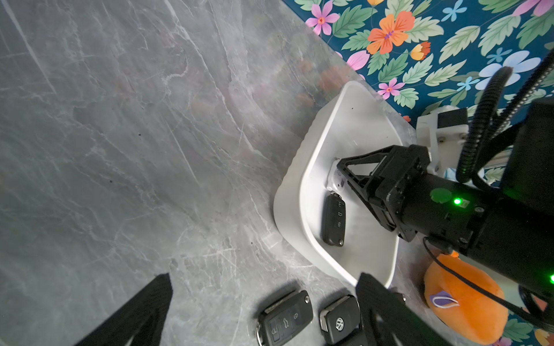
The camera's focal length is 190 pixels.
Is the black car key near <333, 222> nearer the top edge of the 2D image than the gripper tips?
Yes.
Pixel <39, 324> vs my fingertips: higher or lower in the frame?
Pixel <39, 324> is lower in the frame.
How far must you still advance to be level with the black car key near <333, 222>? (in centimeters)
The forward offset of the black car key near <333, 222> from the gripper's fingertips along the tool axis is 14.1 cm.
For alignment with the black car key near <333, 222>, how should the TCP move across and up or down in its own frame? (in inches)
To line the gripper up with the black car key near <333, 222> in its own frame, it should move 3.5 in to the right and 3.3 in down.
